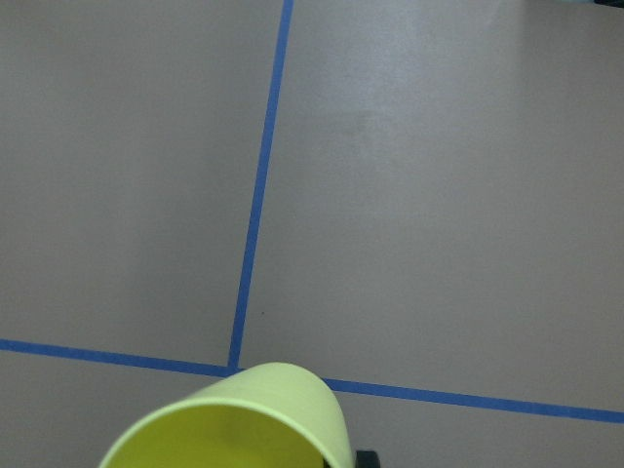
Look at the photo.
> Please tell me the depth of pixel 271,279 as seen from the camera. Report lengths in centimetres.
About 42.4cm
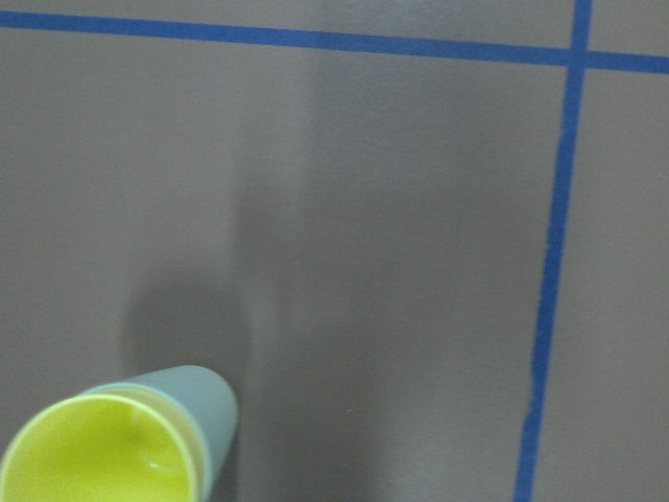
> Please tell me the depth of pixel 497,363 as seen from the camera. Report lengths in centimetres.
About 27.5cm
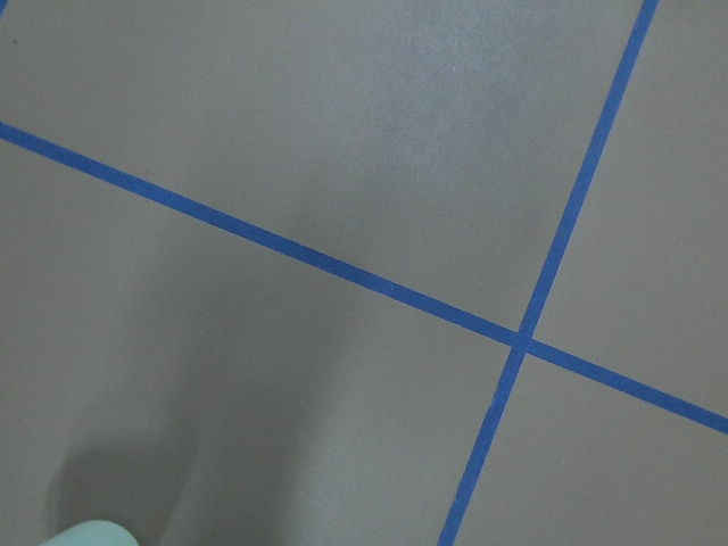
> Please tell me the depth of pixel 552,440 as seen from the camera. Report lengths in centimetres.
About 34.2cm
